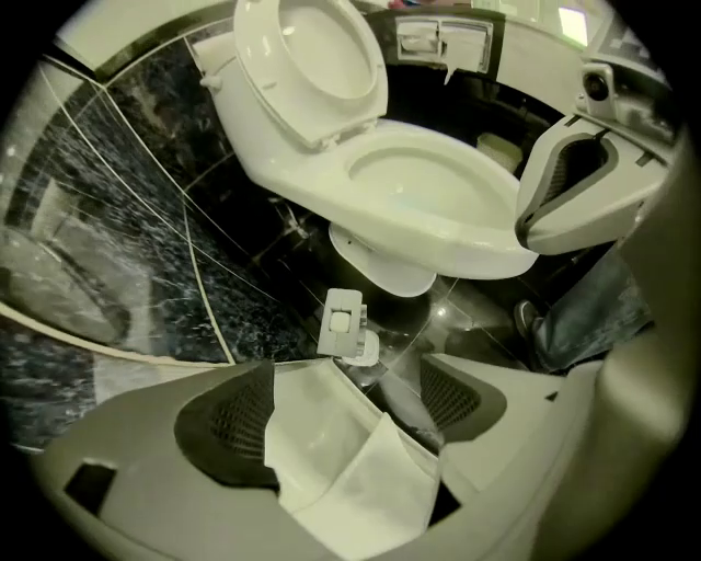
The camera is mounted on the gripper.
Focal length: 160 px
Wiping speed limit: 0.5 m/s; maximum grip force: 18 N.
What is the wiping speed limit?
The wiping speed limit is 0.5 m/s.
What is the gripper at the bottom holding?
A white cloth or sheet
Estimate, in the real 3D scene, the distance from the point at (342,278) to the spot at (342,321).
46.7cm.
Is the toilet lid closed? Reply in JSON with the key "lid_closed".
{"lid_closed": false}
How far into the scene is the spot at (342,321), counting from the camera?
17.1cm.
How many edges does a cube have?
12 edges
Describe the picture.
A wide-angle view of a restroom with dark marbled walls shows a white toilet with its lid up, gripper jaws around a white sheet in front, another similar gripper at the right, and part of a person's leg in jeans.
